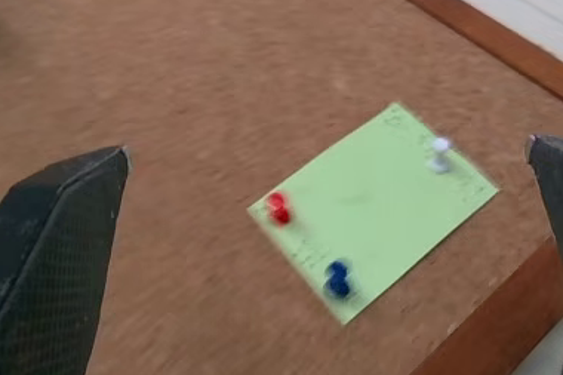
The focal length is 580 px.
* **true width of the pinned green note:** 7.0 cm
